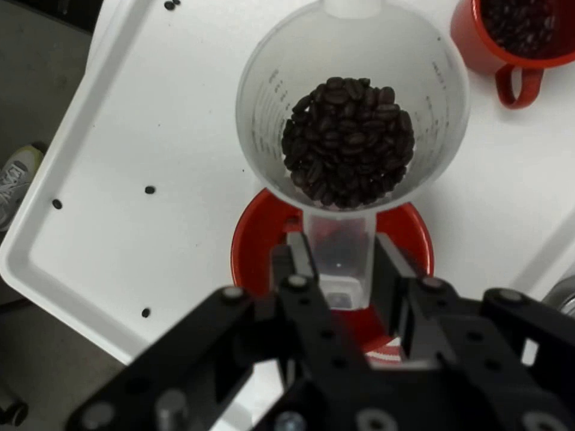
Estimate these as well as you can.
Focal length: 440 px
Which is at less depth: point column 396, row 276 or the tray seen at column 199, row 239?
That would be point column 396, row 276.
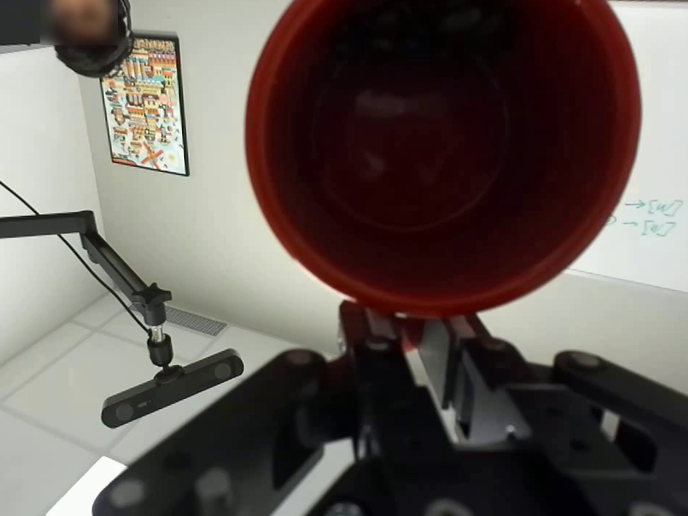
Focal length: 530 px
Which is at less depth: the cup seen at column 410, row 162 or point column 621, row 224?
That would be the cup seen at column 410, row 162.
